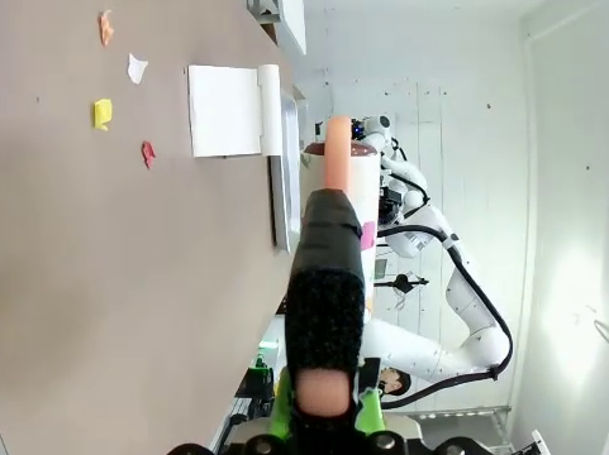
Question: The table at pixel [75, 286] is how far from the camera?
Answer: 26.7 centimetres

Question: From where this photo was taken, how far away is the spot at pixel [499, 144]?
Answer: 375.5 centimetres

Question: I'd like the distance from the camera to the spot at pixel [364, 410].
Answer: 11.7 centimetres

